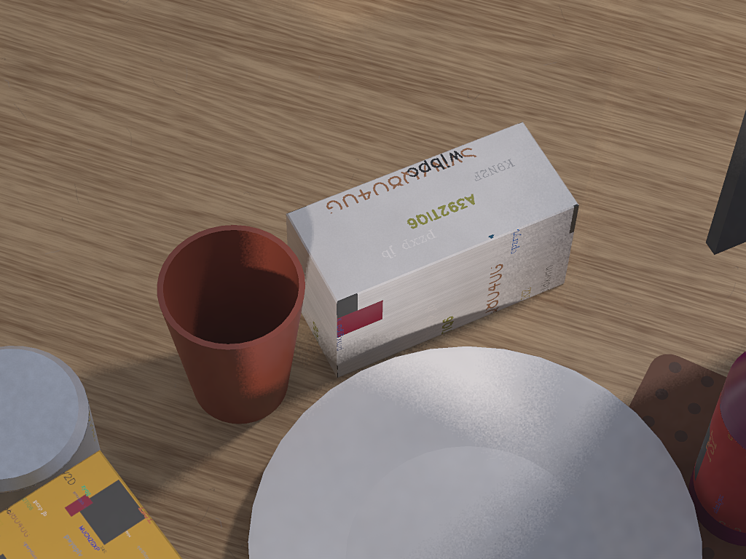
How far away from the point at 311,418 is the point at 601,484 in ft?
0.49

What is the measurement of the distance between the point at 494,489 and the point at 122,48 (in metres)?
0.35

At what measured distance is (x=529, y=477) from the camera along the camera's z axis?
89.7 cm

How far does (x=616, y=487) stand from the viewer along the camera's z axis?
887mm

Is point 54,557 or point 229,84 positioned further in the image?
point 229,84

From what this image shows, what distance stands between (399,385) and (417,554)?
0.09m

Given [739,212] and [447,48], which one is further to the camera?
[447,48]

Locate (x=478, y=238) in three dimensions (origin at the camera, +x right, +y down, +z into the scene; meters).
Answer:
(0.053, -0.021, 0.891)

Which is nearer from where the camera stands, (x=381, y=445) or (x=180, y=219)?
(x=381, y=445)

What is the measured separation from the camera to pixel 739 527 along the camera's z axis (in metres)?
0.87

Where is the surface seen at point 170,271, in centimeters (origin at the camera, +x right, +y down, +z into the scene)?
(-9.8, -0.4, 86.1)

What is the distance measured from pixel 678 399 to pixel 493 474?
0.356ft

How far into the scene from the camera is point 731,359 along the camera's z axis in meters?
0.94

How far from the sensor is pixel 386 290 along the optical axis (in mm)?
883

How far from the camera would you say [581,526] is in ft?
2.90

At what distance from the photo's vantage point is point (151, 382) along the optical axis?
0.93m

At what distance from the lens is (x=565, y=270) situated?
37.55 inches

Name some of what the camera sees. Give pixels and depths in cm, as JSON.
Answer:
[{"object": "cup", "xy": [230, 308], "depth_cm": 91.6}]
